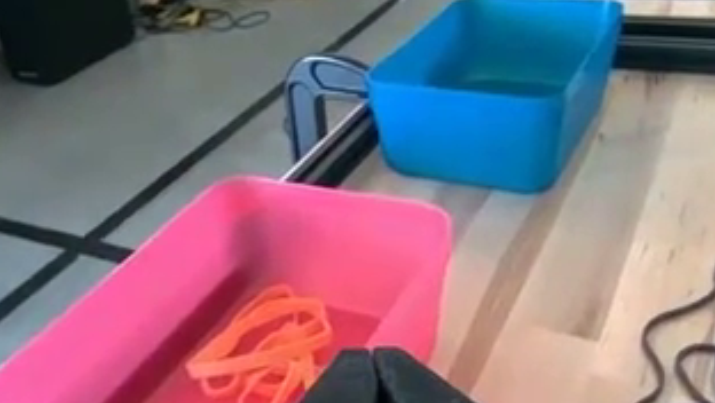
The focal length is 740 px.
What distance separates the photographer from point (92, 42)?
3397 mm

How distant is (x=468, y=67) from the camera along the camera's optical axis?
2.017ft

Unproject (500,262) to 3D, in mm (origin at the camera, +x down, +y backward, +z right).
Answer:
(33, -406, 76)

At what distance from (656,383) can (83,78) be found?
329.4 cm

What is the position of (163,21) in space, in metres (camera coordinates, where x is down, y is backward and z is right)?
(-0.910, -3.794, -0.992)

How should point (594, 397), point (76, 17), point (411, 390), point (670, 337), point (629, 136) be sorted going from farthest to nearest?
point (76, 17) > point (629, 136) > point (670, 337) > point (594, 397) > point (411, 390)

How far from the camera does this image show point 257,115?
107.80 inches

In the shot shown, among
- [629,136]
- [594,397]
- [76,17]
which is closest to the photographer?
[594,397]

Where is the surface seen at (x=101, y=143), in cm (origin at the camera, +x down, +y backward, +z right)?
(-21.1, -267.0, -93.4)

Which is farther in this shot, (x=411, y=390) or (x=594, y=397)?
(x=594, y=397)

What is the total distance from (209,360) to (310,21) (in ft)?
11.204

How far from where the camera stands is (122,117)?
2865mm

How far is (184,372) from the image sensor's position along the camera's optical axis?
0.344 meters

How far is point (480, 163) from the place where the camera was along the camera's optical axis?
463 millimetres

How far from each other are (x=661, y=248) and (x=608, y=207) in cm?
4.7

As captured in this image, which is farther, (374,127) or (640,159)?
(374,127)

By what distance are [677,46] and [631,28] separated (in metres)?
0.059

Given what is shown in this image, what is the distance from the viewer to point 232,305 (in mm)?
385

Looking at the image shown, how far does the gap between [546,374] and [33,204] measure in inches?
89.99

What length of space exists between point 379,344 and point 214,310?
0.441 feet

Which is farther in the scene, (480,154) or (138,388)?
(480,154)

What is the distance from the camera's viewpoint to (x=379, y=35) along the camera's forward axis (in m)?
3.360

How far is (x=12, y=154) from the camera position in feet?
8.755
